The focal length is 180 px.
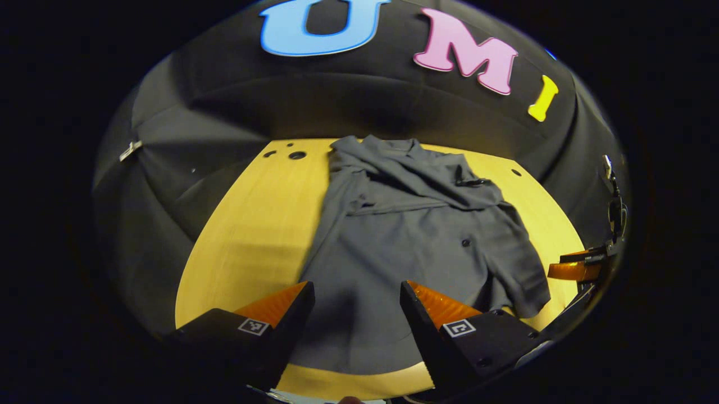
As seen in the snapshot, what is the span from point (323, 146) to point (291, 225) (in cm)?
37.1

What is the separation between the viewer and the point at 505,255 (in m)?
0.224

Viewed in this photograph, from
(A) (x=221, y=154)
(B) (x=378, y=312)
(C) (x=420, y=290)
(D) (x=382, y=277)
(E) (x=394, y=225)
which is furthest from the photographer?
(A) (x=221, y=154)

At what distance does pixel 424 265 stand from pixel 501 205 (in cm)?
25.3

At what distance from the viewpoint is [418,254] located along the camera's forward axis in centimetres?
25.0

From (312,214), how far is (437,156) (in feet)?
1.338

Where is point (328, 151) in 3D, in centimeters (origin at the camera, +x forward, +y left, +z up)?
(52.8, 9.7, 19.4)

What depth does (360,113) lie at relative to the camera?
478 millimetres

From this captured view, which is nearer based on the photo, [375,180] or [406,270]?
[406,270]

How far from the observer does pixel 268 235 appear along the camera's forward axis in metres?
0.278

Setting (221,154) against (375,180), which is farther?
(221,154)

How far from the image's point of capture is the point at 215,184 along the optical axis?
51.8cm

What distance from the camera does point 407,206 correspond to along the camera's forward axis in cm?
32.3

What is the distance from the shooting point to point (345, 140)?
0.391 m

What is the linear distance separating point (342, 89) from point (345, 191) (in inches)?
13.30

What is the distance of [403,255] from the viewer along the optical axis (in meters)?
0.251

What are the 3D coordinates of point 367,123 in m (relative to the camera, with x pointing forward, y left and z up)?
(0.516, -0.026, 0.300)
